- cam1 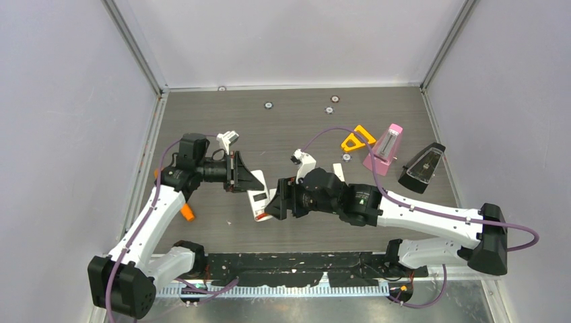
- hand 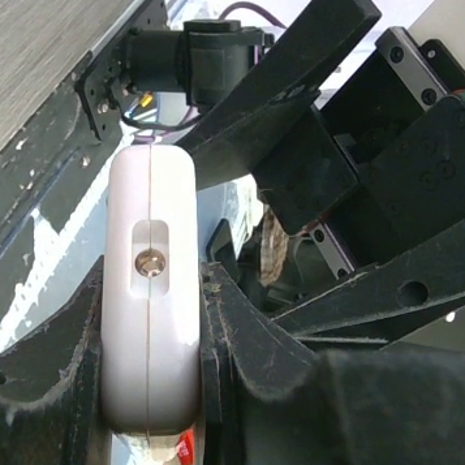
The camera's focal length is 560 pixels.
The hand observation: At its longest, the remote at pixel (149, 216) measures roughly 5 cm.
